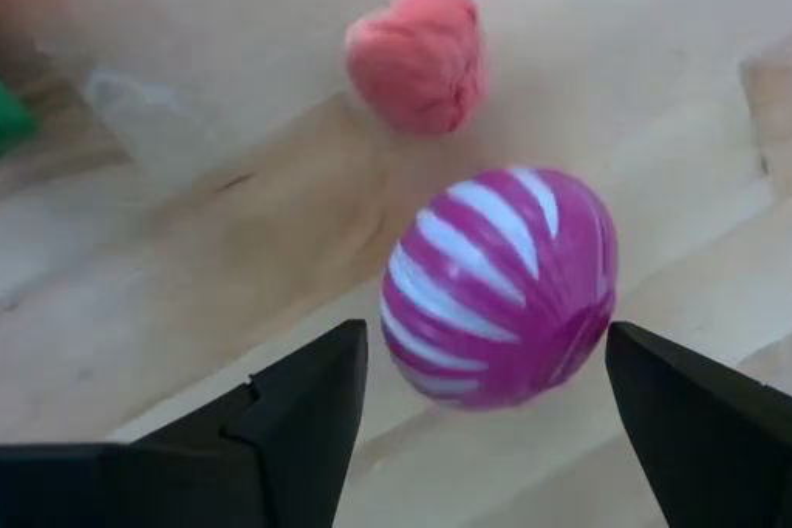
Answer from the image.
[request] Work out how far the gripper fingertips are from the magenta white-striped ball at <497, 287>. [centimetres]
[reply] About 2.6cm straight-line.
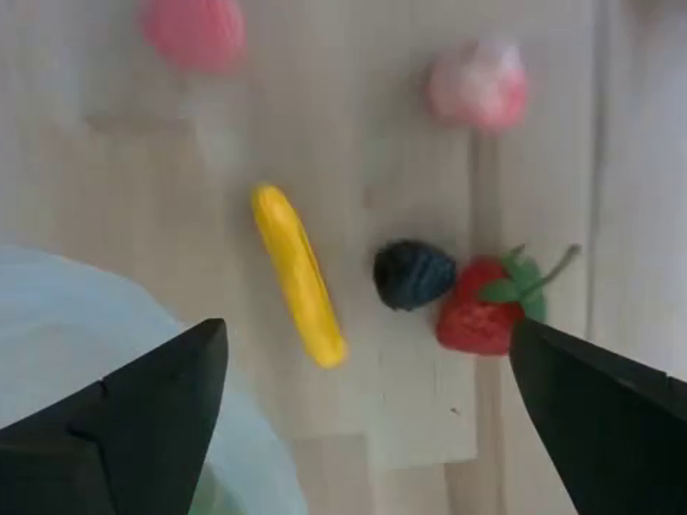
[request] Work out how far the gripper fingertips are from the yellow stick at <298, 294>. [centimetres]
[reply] About 6.2cm straight-line.
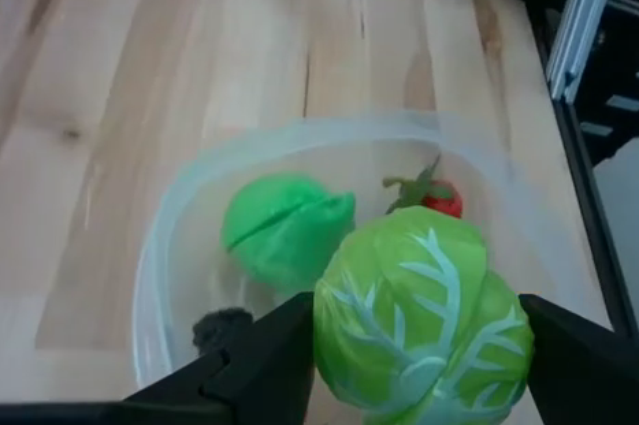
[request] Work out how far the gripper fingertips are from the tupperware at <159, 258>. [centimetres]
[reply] About 15.8cm straight-line.
